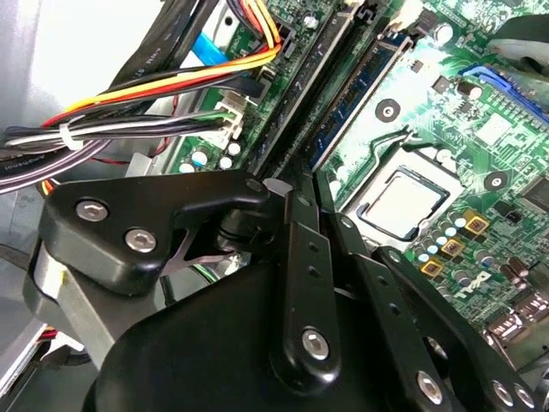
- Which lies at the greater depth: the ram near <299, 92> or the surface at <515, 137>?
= surface at <515, 137>
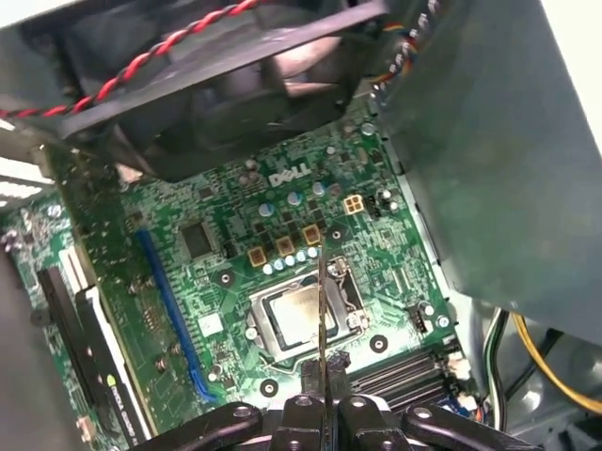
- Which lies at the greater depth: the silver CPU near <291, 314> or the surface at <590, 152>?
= silver CPU near <291, 314>
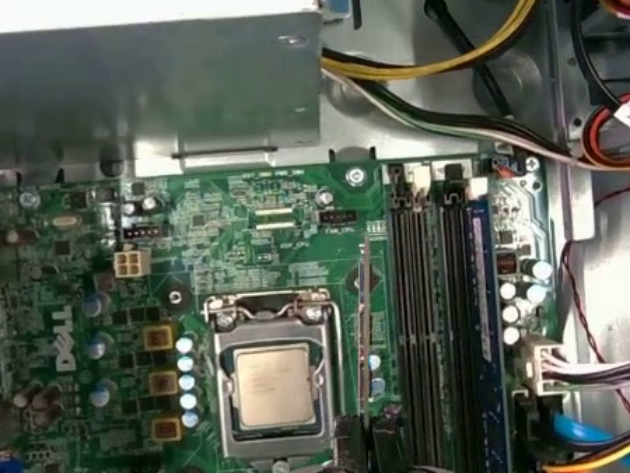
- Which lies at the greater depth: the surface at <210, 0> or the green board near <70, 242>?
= green board near <70, 242>
